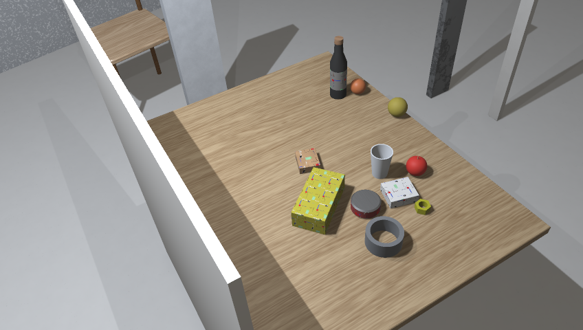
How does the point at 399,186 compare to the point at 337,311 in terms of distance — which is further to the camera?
the point at 399,186

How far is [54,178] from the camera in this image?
260.8 cm

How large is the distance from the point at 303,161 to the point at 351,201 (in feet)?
0.721

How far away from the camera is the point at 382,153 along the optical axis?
1461mm

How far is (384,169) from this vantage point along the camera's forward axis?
1.435 m

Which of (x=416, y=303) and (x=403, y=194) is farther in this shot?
(x=403, y=194)

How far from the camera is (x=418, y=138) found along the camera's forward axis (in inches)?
62.43

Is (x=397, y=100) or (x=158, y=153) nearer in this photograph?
(x=158, y=153)

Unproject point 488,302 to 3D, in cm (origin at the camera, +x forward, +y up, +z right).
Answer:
(195.5, -55.4, 79.1)

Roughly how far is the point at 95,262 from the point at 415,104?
1.925 metres

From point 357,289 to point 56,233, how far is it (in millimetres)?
1719

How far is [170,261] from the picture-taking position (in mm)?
2186

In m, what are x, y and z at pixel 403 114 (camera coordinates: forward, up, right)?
(1.641, 0.170, 0.377)

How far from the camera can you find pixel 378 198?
1370 millimetres

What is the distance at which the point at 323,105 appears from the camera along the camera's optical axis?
1.737m

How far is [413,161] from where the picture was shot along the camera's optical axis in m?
1.437

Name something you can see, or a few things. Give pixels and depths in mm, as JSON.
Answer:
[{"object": "can", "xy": [366, 203], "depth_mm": 1359}, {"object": "ball", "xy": [357, 86], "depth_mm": 1730}, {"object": "cup", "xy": [381, 164], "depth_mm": 1416}]

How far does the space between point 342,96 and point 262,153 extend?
38.6 cm
